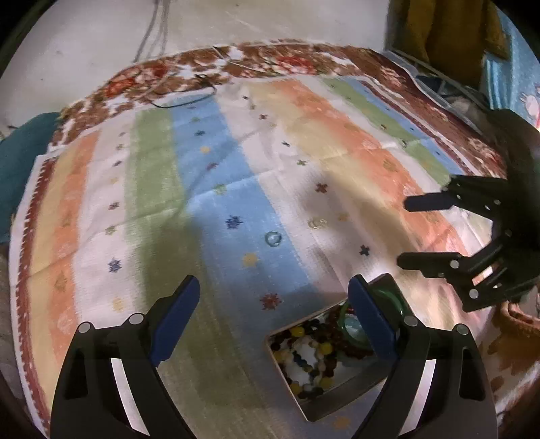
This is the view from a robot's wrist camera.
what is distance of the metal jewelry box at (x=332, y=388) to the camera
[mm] Around 169 mm.
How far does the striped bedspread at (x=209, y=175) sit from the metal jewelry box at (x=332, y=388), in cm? ~34.3 cm
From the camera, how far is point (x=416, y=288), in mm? It's 232 mm away.
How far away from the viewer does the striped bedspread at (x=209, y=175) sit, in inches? Looks like 12.5 in.
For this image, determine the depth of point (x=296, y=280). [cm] About 24.2 cm from the camera.
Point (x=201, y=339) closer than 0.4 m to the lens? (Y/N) Y
